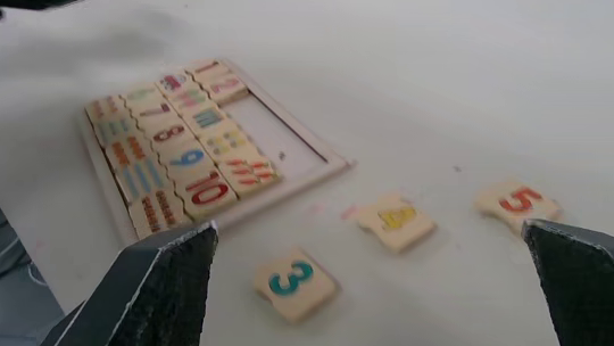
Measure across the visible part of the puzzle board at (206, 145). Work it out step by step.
True size: about 13.0 cm
Opposite edges: (101, 184), (290, 115)
Size in the image = sqrt((290 - 101)^2 + (184 - 115)^2) = 201 px
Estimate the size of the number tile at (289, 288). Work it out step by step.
True size: about 2.8 cm
Opposite edges: (272, 306), (315, 263)
Size in the image = sqrt((315 - 272)^2 + (306 - 263)^2) = 61 px
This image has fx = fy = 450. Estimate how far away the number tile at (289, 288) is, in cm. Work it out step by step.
Depth = focal length * true size / size in the image = 450 * 2.8 / 61 = 20.7 cm
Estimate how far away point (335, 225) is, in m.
0.232
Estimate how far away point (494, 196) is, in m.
0.230
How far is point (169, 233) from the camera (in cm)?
8.6
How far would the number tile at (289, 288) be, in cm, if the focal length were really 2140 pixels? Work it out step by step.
Depth = focal length * true size / size in the image = 2140 * 2.8 / 61 = 98.2 cm
